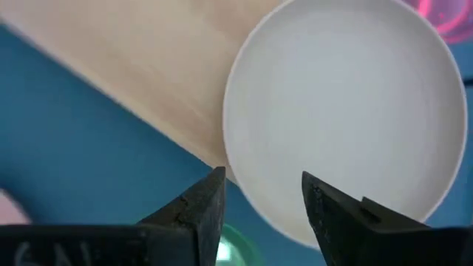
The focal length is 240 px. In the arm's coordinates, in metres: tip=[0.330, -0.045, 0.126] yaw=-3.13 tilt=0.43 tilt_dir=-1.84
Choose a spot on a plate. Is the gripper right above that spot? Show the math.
Plate: pixel (345, 100)
Spot straight below the gripper: (235, 161)
Offset right in the picture ≈ 0.100 m
Offset up in the picture ≈ 0.055 m
Picture right, in the arm's axes = (cos(yaw), sin(yaw)) = (cos(-3.13), sin(-3.13)) = (-1.000, -0.012)
Picture up, in the arm's axes = (-sin(yaw), cos(yaw)) = (0.012, -1.000)
Move = offset right · picture right + offset up · picture up = 0.100 · (-1.000, -0.012) + 0.055 · (0.012, -1.000) = (-0.099, -0.056) m
Goal = tip + move = (0.330, -0.045) + (-0.099, -0.056) = (0.231, -0.101) m
Distance to move = √((-0.099)² + (-0.056)²) = 0.114 m
Lined up (within 0.02 m)? 0.114 ≥ 0.02, so no
